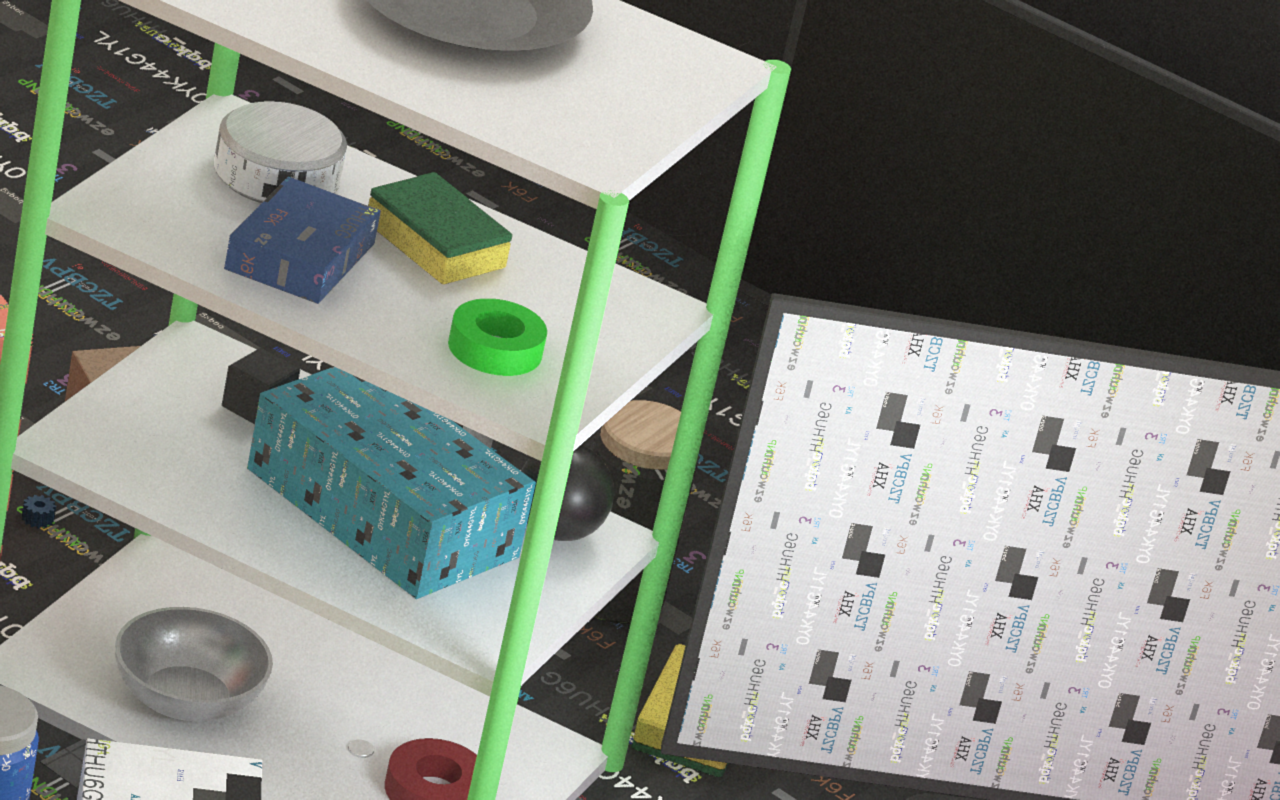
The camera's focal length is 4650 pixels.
- Can you tell how far the coin at 361,748 is from the camera? Tell me briefly.
- Depth: 3.2 metres.
- Please estimate how far the box at 302,240 lies from the point at 591,650. Tell me briefly.
- Somewhere around 0.5 metres.
- Work out how far the box at 302,240 is from the camera's viewpoint. Answer in a sentence.
- The depth is 3.0 metres.
- Could you tell me how far apart the gear at 38,511 and the coin at 361,748 really are? Tell me briefly.
- roughly 0.3 metres
